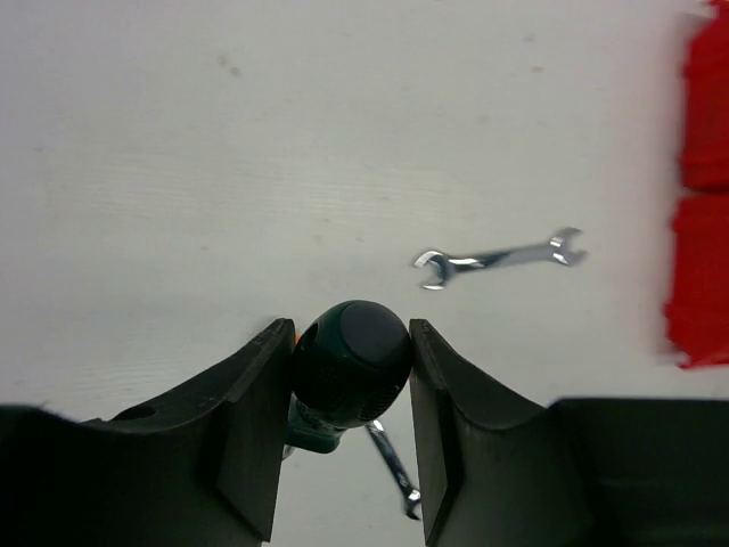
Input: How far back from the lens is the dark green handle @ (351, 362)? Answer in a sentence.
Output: It's about 12.0 centimetres away.
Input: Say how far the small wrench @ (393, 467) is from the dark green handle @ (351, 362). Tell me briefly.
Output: Roughly 30.9 centimetres in a straight line.
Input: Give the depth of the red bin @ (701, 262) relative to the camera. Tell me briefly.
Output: 44.4 centimetres from the camera.
